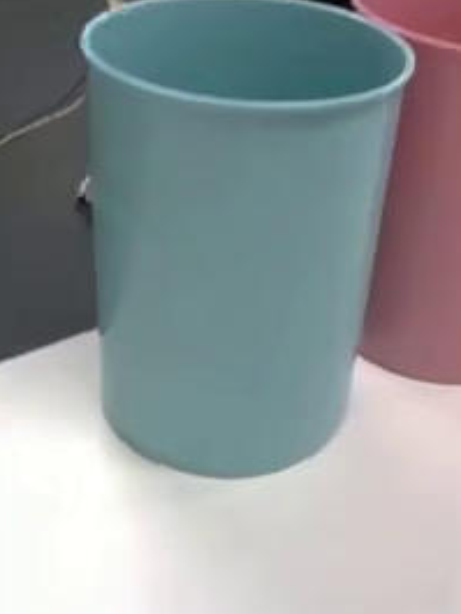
Prompt: Would the light blue bin located at 239,244 be more than 0.2 metres from the camera in this shot?
A) Yes
B) No
Response: A

Prompt: Estimate the distance between the camera and the spot at pixel 408,135.
A) 0.138 metres
B) 0.496 metres
C) 0.262 metres
Response: B

Prompt: which is nearer, the spot at pixel 79,397 or the spot at pixel 47,172
A) the spot at pixel 79,397
B) the spot at pixel 47,172
Response: A

